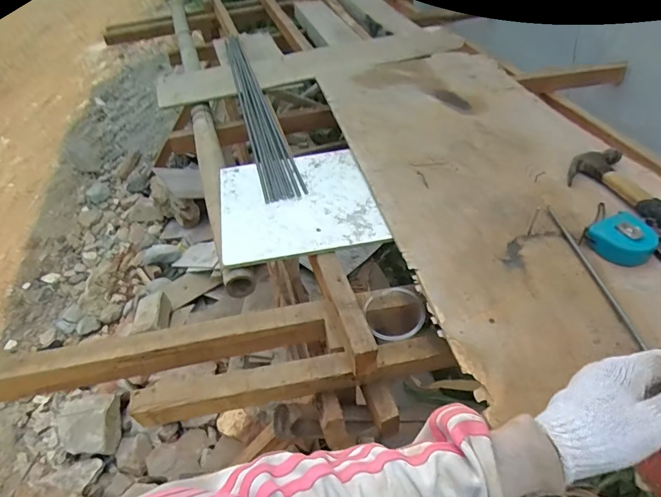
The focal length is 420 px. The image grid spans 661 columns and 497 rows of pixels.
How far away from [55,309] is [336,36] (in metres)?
1.659

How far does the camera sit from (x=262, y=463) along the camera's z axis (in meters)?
0.341

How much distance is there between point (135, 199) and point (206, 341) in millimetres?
2080

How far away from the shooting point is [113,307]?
1.861 meters

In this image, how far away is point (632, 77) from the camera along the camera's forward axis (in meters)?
1.330

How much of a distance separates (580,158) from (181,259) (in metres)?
1.714

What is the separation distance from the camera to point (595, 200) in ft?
2.349

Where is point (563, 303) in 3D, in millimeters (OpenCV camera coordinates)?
(314, 74, 571)

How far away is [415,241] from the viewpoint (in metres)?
0.664

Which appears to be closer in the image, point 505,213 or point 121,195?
point 505,213

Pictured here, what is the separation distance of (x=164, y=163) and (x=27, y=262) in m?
0.886

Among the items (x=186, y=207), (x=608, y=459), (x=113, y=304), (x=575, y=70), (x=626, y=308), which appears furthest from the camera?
(x=186, y=207)

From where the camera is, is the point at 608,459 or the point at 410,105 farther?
the point at 410,105

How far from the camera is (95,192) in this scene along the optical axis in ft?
7.947

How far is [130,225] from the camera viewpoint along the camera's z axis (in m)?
2.248

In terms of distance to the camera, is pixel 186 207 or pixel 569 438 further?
pixel 186 207

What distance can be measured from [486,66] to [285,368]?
0.987 metres

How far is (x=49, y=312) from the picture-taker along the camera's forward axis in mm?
1881

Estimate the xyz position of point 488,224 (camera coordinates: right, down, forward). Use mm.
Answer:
(259, -40, 692)

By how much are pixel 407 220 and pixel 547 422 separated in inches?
16.10

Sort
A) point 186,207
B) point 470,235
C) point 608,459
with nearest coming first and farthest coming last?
point 608,459 < point 470,235 < point 186,207

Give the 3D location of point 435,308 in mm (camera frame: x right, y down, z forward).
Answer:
(142, 82, 577)

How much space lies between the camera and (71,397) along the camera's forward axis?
1.505 m
